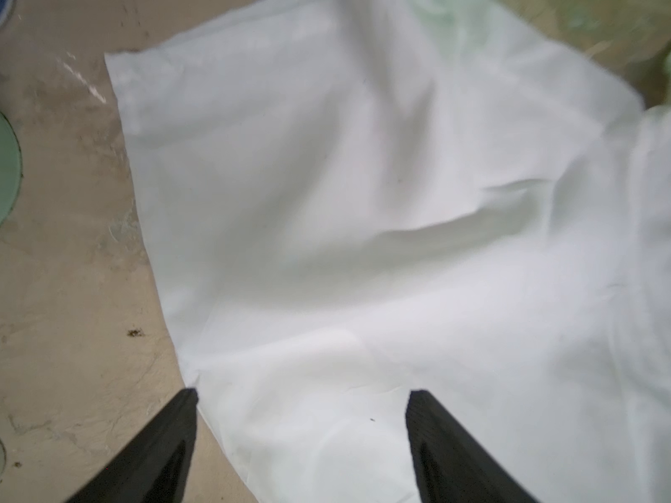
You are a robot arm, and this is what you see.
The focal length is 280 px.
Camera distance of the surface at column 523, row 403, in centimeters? 19.8 centimeters
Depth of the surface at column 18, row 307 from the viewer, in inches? 7.3 inches
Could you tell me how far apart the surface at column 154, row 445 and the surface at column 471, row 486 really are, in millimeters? 75 millimeters
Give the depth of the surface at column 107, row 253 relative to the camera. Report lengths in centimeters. 18.6 centimeters
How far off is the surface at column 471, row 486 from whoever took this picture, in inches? 2.6 inches
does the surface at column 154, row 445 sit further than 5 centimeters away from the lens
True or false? True
